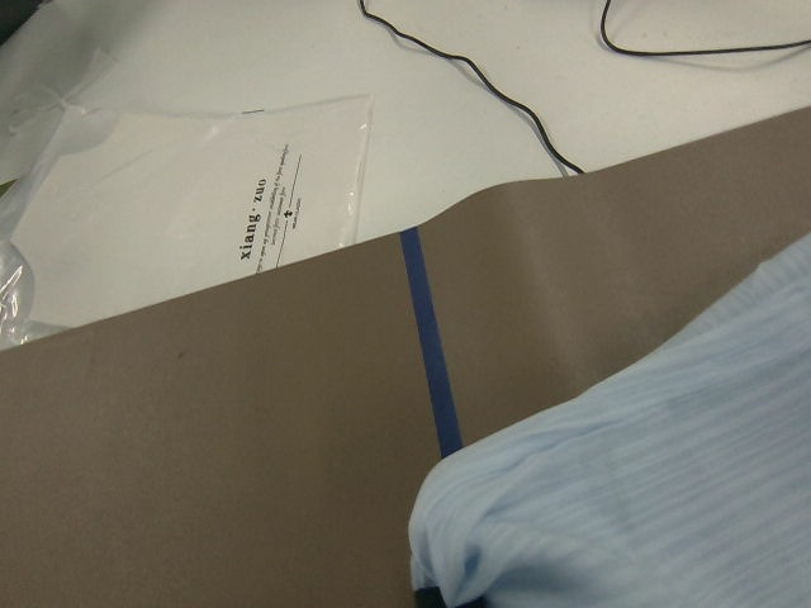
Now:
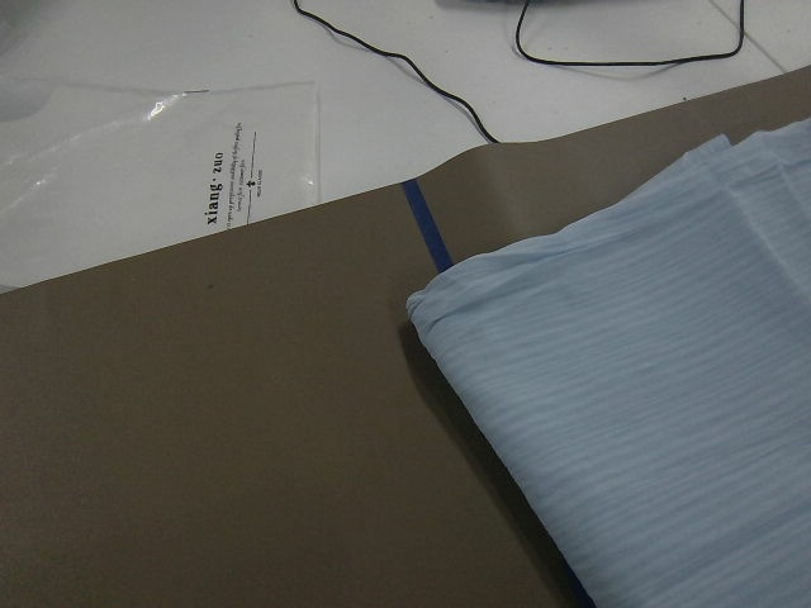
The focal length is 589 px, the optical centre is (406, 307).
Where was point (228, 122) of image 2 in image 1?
[276, 144]
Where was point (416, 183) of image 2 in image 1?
[417, 232]
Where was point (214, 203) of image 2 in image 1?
[250, 236]
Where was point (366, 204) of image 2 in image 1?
[358, 260]
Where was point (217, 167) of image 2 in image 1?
[258, 196]
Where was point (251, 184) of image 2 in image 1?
[288, 214]
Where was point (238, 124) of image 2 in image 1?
[286, 147]
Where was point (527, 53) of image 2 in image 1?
[614, 44]
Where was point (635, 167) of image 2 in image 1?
[703, 211]
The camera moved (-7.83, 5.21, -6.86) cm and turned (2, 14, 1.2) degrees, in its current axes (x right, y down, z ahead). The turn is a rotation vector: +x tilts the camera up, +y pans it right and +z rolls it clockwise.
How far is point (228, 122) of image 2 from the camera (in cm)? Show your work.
Match in image 1: (276, 144)
Lens distortion: small
Without the rotation = (276, 144) rotated by (-2, -14, -1.2) degrees = (112, 157)
Parallax in x = 112 - 228 = -116 px
Pixels from centre = 112 - 406 = -294 px
Depth = (focal length * move right - pixels from centre * move ahead) / parallax = (589 * (-7.83) - (-294) * (-6.86)) / (-116) = (-4611.87 - 2016.84) / (-116) = -6628.71 / (-116) = 57.1 cm
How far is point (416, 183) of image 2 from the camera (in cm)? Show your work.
Match in image 1: (417, 232)
Lens distortion: small
Without the rotation = (417, 232) rotated by (-2, -14, -1.2) degrees = (270, 253)
Parallax in x = 270 - 416 = -146 px
Pixels from centre = 270 - 406 = -136 px
Depth = (focal length * move right - pixels from centre * move ahead) / parallax = (589 * (-7.83) - (-136) * (-6.86)) / (-146) = (-4611.87 - 932.96) / (-146) = -5544.83 / (-146) = 38.0 cm
